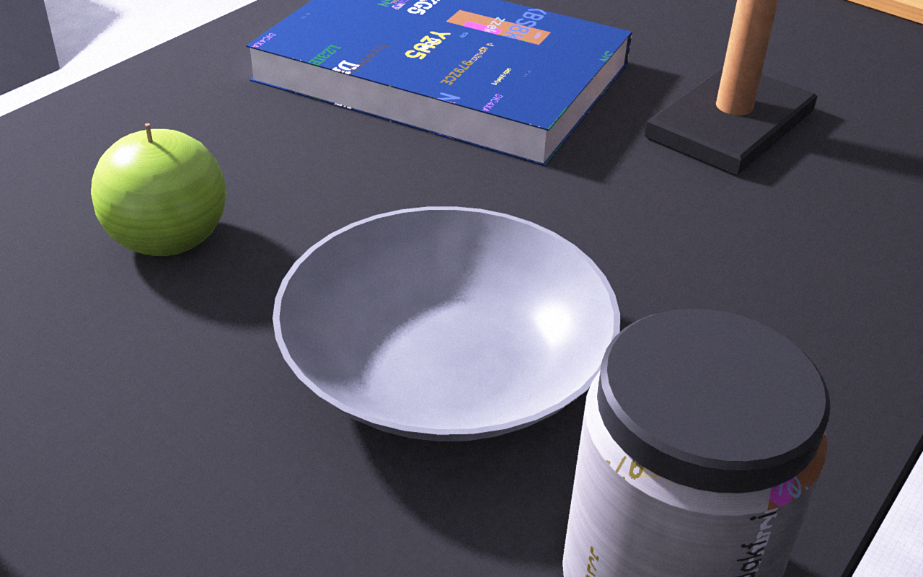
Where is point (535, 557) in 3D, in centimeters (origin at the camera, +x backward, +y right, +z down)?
(-44.0, 3.0, 11.1)

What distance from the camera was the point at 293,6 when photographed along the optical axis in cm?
82.9

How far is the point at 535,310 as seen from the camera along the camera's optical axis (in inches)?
21.43

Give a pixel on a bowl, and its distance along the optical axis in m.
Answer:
[445, 322], 0.545 m

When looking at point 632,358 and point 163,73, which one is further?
point 163,73

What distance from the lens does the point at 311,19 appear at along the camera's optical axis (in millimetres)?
754

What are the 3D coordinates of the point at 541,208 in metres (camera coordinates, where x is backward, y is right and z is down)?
(-0.631, 0.047, -0.047)

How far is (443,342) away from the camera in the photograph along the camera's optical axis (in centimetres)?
53.3

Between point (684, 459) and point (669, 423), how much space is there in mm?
14

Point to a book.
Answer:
[448, 67]

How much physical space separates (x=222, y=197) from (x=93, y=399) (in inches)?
5.18

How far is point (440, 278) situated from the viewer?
56.2cm

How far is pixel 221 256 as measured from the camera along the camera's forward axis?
587mm

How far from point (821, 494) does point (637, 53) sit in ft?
1.350

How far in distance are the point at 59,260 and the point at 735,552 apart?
0.396 meters

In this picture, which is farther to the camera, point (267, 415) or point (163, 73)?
point (163, 73)

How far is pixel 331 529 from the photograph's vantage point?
1.471ft

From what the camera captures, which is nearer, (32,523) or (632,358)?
(632,358)

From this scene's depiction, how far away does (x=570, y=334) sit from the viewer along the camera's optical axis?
1.718 feet
